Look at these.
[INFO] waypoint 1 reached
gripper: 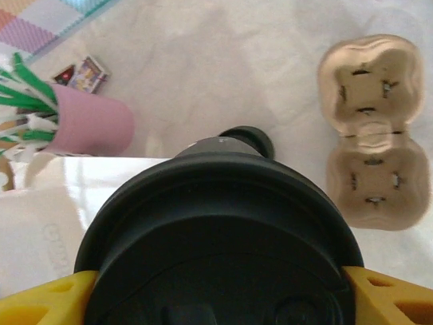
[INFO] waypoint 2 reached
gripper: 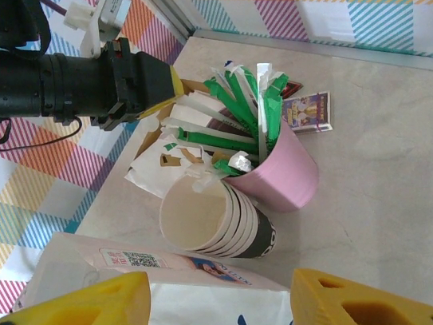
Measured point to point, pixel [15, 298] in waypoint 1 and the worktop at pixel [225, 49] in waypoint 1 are 485 mm apart.
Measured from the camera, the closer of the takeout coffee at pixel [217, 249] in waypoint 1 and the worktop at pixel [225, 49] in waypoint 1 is the takeout coffee.
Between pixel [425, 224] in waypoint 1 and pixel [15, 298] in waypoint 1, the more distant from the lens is pixel [425, 224] in waypoint 1.
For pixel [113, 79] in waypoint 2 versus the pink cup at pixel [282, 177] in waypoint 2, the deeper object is the pink cup at pixel [282, 177] in waypoint 2.
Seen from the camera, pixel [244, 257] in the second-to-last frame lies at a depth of 72 mm.
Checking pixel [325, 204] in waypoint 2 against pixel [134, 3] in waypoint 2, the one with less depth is pixel [325, 204] in waypoint 2.
